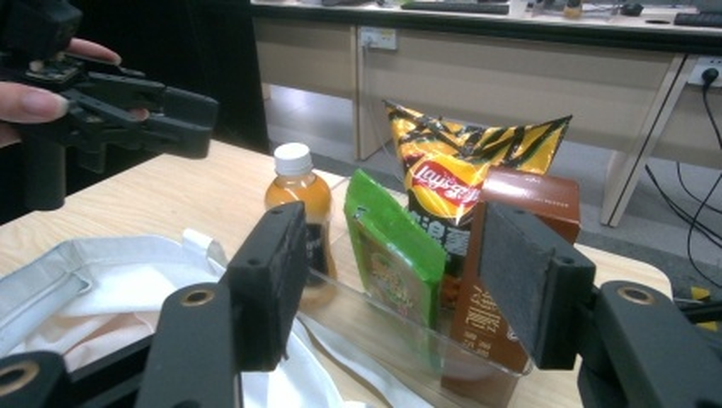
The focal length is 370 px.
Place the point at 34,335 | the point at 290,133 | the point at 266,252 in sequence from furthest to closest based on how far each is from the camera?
the point at 290,133
the point at 34,335
the point at 266,252

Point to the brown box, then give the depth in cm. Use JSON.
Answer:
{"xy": [533, 192], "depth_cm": 20.6}

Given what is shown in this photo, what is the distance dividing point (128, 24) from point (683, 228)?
2.20m

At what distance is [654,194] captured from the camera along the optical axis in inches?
65.72

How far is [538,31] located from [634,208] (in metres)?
0.92

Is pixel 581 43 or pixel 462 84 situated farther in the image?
pixel 462 84

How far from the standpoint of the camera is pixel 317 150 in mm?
2075

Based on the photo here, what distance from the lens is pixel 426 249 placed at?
0.768 ft

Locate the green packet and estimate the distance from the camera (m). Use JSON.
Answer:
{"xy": [392, 255], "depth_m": 0.263}

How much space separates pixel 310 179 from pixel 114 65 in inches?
6.76

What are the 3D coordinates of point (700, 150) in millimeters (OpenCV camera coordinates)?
(1118, -179, 1211)

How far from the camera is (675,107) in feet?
3.92

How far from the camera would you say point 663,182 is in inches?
68.25

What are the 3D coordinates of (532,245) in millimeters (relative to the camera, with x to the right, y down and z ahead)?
(36, 9, 77)

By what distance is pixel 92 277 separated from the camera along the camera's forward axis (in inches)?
12.47

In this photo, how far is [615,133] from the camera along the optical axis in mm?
1335

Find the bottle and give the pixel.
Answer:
(298,194)

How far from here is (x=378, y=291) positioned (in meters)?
0.33

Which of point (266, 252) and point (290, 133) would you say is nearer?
point (266, 252)

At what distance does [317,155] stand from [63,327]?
1.74 meters
